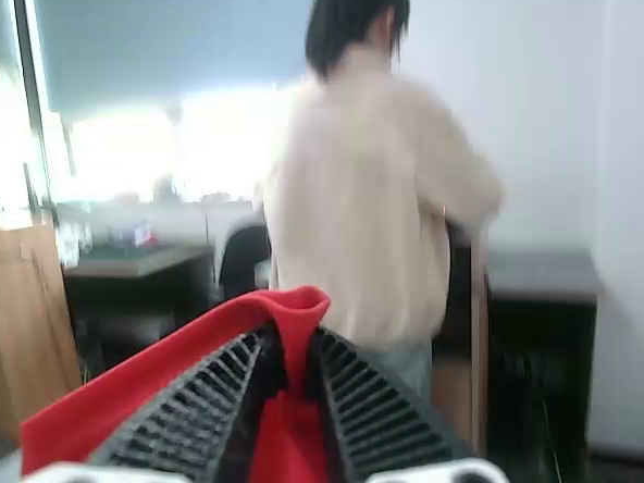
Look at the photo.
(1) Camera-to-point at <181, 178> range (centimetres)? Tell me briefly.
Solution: It's roughly 249 cm from the lens.
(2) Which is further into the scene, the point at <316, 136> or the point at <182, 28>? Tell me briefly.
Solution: the point at <182, 28>
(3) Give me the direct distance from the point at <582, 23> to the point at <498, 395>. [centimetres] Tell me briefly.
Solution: I get 132 cm.
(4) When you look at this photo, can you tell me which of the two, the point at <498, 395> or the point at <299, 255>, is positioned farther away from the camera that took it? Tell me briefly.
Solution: The point at <498, 395>, I'd say.
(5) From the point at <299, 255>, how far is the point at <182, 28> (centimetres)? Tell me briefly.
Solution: My estimate is 174 cm.
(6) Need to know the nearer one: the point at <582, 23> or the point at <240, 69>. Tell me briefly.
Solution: The point at <582, 23>.
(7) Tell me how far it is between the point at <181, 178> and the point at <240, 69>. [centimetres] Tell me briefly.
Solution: Roughly 63 cm in a straight line.
